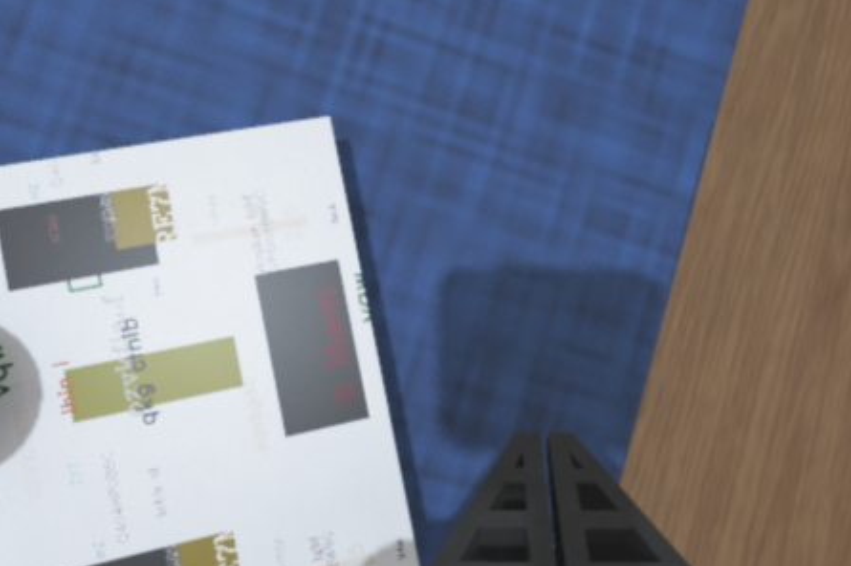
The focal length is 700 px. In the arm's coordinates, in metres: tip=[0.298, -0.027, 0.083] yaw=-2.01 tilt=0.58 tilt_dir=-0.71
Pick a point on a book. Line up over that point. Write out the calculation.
Book: pixel (144, 444)
Where the gripper would land: (500, 412)
Offset right in the picture ≈ -0.074 m
Offset up in the picture ≈ -0.003 m
Picture right, in the arm's axes = (cos(yaw), sin(yaw)) = (cos(-2.01), sin(-2.01)) = (-0.425, -0.905)
Picture up, in the arm's axes = (-sin(yaw), cos(yaw)) = (0.905, -0.425)
Move = offset right × picture right + offset up × picture up = -0.074 × (-0.425, -0.905) + (-0.003) × (0.905, -0.425) = (0.029, 0.068) m
Goal = tip + move = (0.298, -0.027) + (0.029, 0.068) = (0.327, 0.041) m
Distance to move = √(0.029² + 0.068²) = 0.074 m
Lined up already (within 0.02 m)? 0.074 ≥ 0.02, so no
